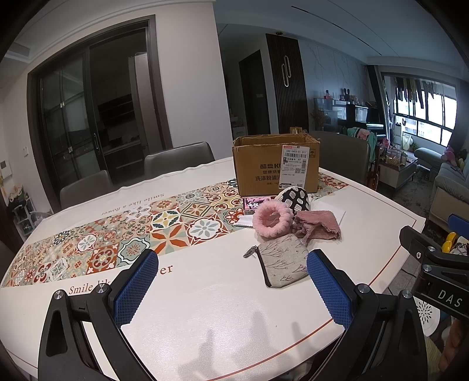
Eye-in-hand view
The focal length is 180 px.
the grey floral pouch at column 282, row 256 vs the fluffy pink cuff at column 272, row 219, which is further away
The fluffy pink cuff.

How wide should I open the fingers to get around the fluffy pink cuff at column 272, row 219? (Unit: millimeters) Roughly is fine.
Approx. 74mm.

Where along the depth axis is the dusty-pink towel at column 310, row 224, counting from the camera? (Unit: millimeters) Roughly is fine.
Approx. 314mm.

